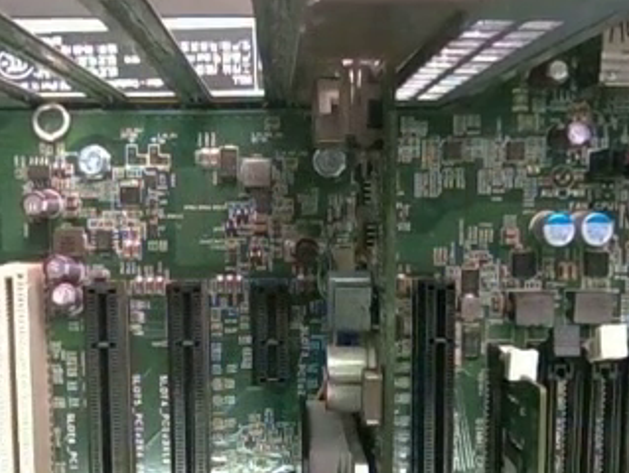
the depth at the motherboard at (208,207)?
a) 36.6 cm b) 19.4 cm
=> b
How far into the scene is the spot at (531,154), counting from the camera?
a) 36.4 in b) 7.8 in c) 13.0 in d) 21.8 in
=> b
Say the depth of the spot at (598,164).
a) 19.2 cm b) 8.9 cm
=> a
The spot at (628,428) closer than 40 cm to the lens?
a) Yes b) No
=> a
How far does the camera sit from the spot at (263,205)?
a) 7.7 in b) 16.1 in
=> a
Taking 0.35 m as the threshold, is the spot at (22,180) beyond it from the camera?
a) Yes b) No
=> b
